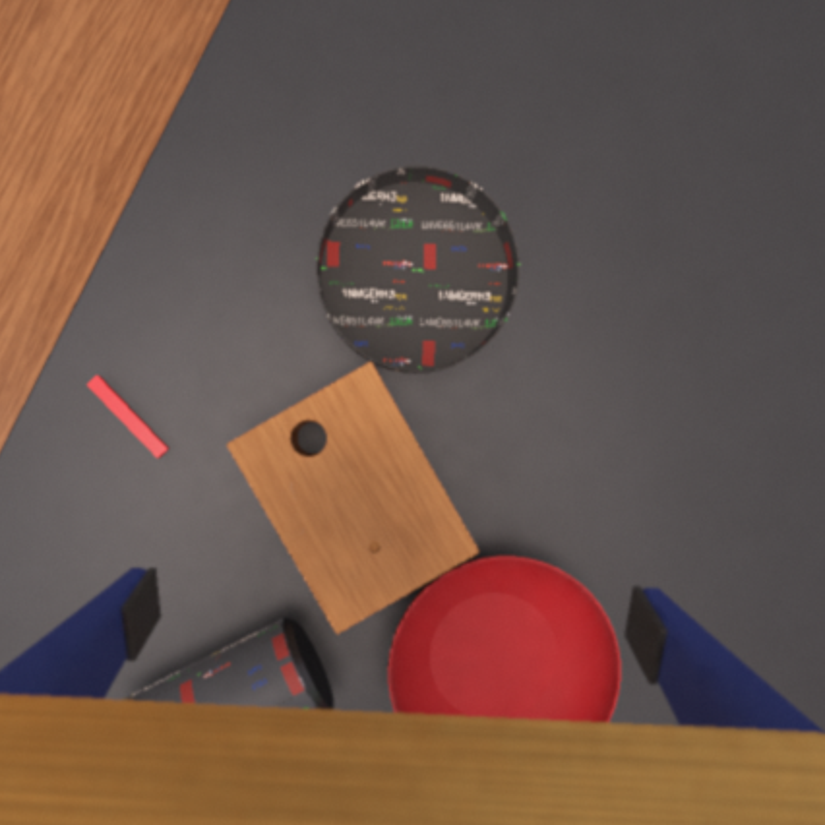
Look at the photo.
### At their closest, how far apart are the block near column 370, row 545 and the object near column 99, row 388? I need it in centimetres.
4.8

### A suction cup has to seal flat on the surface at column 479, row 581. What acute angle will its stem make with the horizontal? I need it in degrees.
60

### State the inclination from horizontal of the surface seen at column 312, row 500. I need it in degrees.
0

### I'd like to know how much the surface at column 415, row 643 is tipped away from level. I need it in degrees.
31

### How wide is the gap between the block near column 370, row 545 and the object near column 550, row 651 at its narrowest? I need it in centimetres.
0.9

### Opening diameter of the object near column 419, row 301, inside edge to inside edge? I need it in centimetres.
12.5

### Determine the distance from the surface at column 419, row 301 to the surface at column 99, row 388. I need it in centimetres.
21.4

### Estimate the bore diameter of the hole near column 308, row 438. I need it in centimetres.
2.1

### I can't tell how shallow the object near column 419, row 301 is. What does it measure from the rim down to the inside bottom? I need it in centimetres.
2.2

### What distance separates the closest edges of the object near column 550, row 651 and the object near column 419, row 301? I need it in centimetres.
12.0

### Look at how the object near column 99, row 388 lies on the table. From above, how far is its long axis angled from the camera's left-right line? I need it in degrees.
47

